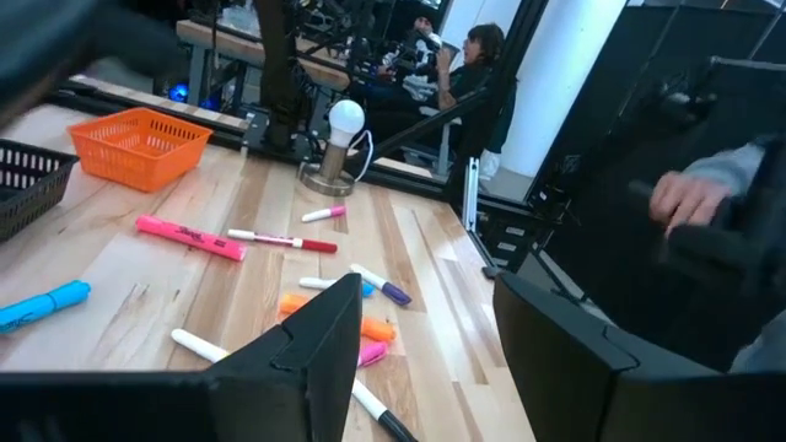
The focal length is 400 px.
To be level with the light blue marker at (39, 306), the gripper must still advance 6.5 inches.
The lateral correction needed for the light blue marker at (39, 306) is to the left.
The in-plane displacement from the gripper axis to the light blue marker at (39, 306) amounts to 11.2 inches to the left and 4.2 inches down.
